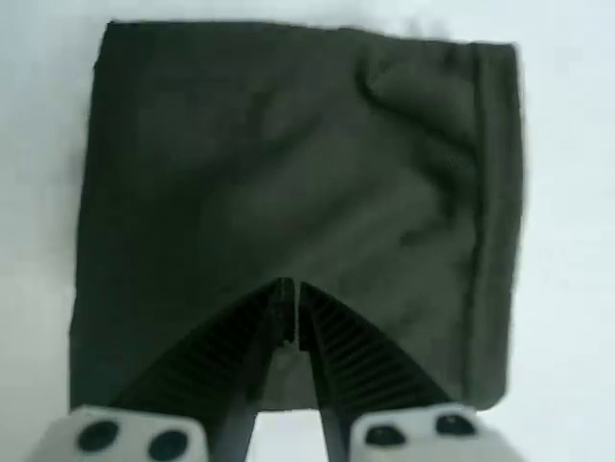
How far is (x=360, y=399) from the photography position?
0.09m

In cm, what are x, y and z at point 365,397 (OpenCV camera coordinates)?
(1.0, 3.3, 8.7)

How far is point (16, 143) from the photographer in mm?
225

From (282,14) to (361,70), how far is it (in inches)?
2.47

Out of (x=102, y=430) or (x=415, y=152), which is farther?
(x=415, y=152)

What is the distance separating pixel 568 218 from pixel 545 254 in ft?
0.08

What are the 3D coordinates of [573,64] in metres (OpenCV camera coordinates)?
(0.144, -0.094, 0.243)

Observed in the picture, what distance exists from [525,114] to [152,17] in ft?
0.68

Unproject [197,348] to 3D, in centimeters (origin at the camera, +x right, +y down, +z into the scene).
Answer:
(-2.8, 2.7, 10.1)

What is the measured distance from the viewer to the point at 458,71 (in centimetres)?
20.4

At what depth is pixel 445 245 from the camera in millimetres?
212

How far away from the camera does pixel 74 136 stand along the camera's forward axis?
0.23 m

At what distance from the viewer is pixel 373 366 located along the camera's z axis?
97mm

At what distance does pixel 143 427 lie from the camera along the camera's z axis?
0.07 m

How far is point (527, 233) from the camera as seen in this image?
25.1cm

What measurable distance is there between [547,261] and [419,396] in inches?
7.95

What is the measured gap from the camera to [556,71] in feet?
0.80

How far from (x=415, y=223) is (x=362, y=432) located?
5.72 inches

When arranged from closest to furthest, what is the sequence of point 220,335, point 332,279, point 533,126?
point 220,335
point 332,279
point 533,126

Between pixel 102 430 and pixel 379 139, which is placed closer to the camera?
pixel 102 430

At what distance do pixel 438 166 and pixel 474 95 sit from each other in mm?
36

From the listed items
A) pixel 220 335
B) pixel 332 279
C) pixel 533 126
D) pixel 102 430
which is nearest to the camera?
pixel 102 430
